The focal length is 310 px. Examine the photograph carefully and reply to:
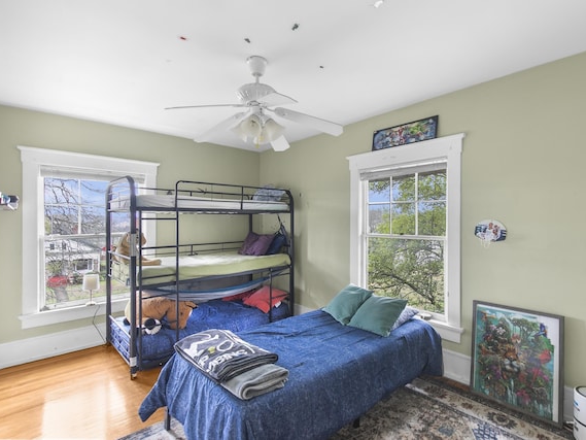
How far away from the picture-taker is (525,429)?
2028 mm

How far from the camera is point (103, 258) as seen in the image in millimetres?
3705

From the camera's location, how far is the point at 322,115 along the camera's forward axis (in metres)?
3.27

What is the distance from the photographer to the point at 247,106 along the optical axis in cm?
213

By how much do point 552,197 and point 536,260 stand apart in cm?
47

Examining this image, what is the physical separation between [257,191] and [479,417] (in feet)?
11.7

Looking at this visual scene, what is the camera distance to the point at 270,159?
4725 millimetres

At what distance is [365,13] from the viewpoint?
5.44 ft

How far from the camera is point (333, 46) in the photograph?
6.49 feet

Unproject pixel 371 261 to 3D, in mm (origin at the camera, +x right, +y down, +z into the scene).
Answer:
(882, 461, 3443)

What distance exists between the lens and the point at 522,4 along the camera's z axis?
155 centimetres

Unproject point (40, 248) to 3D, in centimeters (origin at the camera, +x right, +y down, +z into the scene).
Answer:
(-258, 29, 332)

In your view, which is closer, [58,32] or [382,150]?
[58,32]

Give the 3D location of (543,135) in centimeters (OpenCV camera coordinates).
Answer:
(182, -61, 217)

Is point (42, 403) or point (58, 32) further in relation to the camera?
point (42, 403)

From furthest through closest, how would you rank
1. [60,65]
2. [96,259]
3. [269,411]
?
[96,259] → [60,65] → [269,411]

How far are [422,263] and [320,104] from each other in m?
1.84

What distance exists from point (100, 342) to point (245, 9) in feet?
12.2

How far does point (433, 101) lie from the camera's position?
110 inches

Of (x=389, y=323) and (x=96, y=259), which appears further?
(x=96, y=259)

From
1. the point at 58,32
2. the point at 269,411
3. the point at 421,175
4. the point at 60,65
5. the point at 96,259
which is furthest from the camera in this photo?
the point at 96,259

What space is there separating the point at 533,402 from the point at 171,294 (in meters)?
3.11

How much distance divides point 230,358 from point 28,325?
8.71ft
